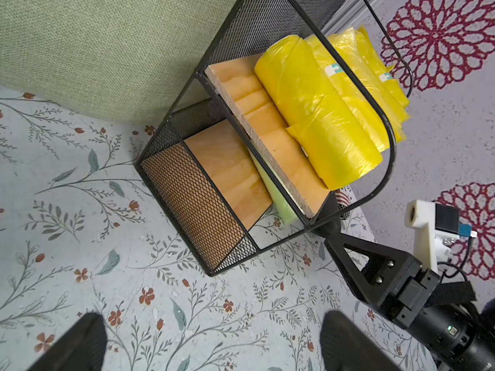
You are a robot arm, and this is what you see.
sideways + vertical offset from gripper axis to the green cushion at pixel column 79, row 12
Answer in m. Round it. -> left: 0.11, up: 0.09
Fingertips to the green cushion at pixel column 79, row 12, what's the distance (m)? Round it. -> 0.23
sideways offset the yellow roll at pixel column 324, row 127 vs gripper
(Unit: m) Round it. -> right: 0.09
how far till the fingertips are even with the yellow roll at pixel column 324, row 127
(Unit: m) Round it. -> 0.16
